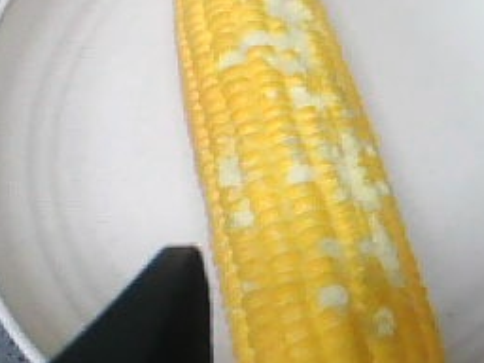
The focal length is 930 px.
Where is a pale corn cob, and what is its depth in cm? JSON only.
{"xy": [328, 305], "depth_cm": 20.5}
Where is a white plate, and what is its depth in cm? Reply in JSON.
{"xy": [483, 29], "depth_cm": 28.8}
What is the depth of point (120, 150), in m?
0.271
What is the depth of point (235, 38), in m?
0.245
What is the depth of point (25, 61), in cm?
27.2
